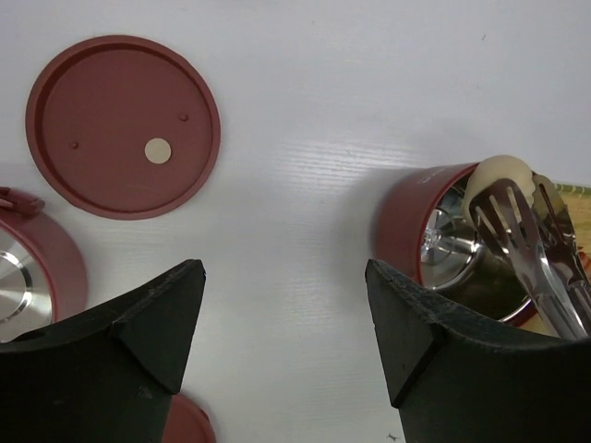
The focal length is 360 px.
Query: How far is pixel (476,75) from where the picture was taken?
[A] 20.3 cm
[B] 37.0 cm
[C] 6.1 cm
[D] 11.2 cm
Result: [B]
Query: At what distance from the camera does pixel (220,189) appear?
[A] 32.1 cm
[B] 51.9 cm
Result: [A]
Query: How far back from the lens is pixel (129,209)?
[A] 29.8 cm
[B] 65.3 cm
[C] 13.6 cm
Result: [A]
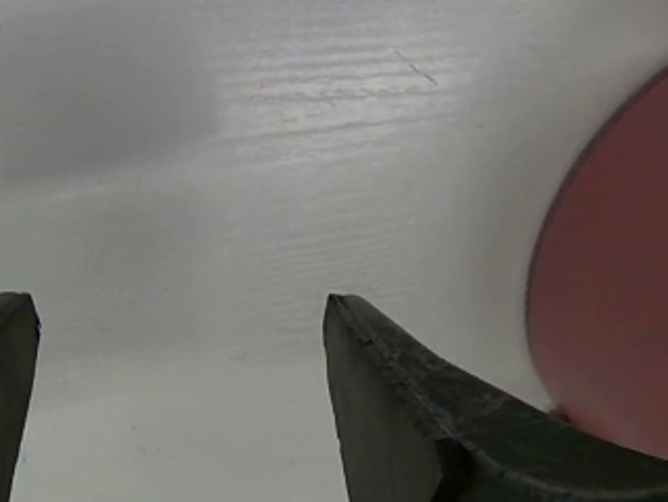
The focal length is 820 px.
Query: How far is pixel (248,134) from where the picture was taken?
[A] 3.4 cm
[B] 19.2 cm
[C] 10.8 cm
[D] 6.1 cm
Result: [B]
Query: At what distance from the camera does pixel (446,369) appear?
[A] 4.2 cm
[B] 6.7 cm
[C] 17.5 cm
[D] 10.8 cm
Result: [D]
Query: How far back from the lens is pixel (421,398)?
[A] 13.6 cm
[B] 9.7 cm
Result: [B]
